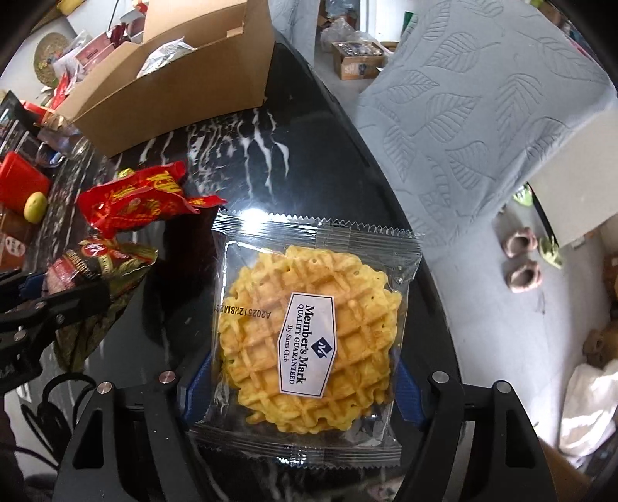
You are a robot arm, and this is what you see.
**Question:** From the camera, how far is the surface at column 377, row 292 in mm? Leave out the unit.
**Answer:** 92

**Question:** distance camera the surface at column 109, row 311
Report lengths in mm. Leave out the unit.
**Answer:** 105

**Question:** What's the distance to the surface at column 436, row 160 from the camera position in mm? Leave out the unit.
**Answer:** 366

**Question:** Tell me how far it is between the surface at column 377, row 292 and the surface at column 283, row 149. Report lengths in mm. Leave out the unit.
**Answer:** 144

**Question:** what depth is the surface at column 283, row 149 at
Report lengths in mm. Leave out the unit.
**Answer:** 178

**Question:** So how far away from us is the surface at column 486, row 320 in this picture in mm? Leave out the unit.
**Answer:** 757

**Question:** Work out how far the surface at column 440, row 355 is from the surface at column 109, row 311. Report lengths in mm. Leave out the unit.
**Answer:** 205

**Question:** the surface at column 440, row 355 vs the surface at column 501, row 223, which is further away
**Answer:** surface at column 501, row 223

